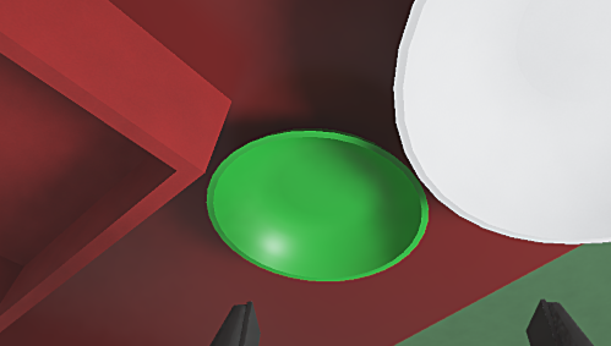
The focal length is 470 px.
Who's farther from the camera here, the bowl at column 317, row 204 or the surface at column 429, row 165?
The bowl at column 317, row 204
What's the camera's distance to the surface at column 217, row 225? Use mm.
233 millimetres
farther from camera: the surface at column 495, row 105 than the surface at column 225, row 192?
Nope
